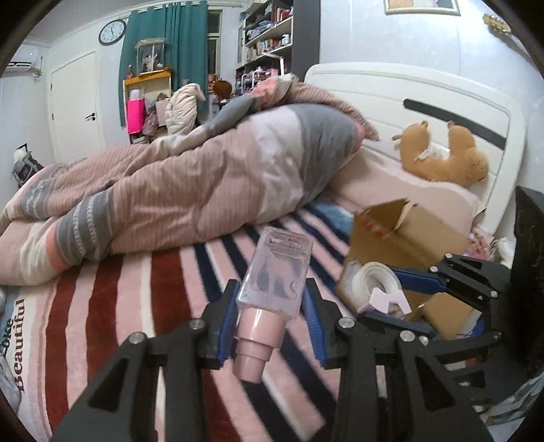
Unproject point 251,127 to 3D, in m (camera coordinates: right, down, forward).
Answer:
(-0.052, -0.265, 0.493)

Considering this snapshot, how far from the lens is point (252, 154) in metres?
0.465

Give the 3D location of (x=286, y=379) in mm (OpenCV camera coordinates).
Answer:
(21, 209, 236)

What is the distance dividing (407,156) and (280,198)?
2.111ft

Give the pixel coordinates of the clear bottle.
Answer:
[275,268]

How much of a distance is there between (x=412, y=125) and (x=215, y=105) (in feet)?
8.066

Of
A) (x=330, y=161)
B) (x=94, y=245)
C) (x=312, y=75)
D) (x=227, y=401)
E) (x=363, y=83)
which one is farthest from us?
(x=312, y=75)

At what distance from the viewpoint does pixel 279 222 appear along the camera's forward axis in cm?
56.7

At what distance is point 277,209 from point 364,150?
2.001 feet

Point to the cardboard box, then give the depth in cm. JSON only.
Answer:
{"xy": [404, 234], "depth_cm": 34.6}

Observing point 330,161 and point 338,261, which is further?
point 330,161

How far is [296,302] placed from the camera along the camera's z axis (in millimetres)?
102

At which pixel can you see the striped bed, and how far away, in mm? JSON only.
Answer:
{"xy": [142, 299], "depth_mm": 327}

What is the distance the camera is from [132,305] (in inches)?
12.16

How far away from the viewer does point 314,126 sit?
523mm

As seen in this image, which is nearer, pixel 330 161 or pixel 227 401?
pixel 227 401

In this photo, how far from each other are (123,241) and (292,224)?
0.430 meters

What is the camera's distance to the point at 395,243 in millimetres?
217

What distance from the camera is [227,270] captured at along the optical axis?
1.362 ft

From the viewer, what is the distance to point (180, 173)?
1.359 feet
